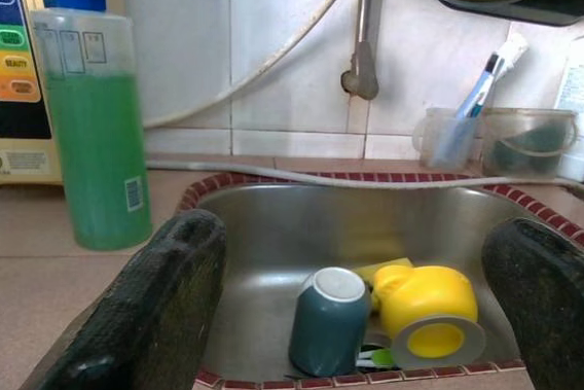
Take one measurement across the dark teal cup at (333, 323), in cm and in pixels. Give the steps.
Actual size ≈ 7.4 cm
Opposite edges: (294, 316), (365, 329)
Size in pixels = √((365 − 294)² + (329 − 316)²) = 72 px
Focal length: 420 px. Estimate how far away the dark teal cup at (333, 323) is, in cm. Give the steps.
Depth = focal length × actual size ÷ size in pixels = 420 × 7.4 ÷ 72 = 43.2 cm
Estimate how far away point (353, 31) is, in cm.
53.7
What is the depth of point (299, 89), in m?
0.553
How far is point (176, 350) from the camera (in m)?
0.070
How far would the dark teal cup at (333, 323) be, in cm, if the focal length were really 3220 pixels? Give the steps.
Depth = focal length × actual size ÷ size in pixels = 3220 × 7.4 ÷ 72 = 330.9 cm
